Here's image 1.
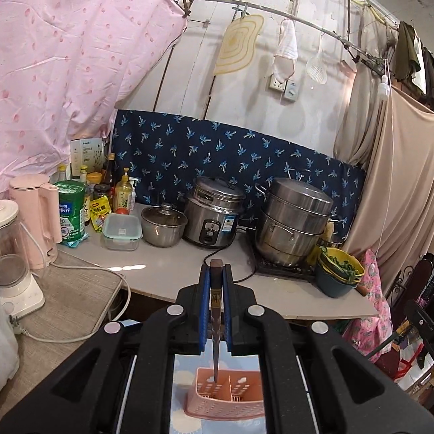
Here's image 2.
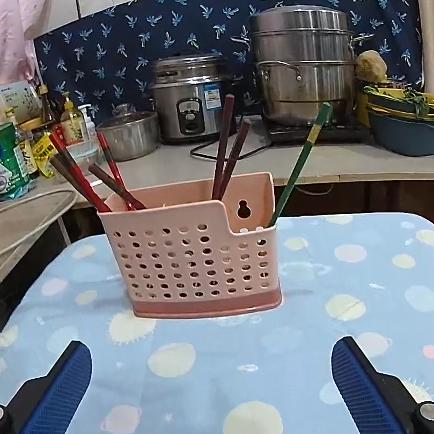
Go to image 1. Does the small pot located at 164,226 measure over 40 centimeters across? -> nope
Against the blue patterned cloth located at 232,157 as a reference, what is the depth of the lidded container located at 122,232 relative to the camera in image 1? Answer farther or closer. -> closer
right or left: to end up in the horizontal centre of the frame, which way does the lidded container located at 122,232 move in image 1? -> right
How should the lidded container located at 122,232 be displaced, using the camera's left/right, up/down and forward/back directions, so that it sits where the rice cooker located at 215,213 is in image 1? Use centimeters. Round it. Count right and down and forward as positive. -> [33, -7, 12]
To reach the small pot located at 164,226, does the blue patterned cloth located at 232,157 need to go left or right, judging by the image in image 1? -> left
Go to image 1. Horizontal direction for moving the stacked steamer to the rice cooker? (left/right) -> left
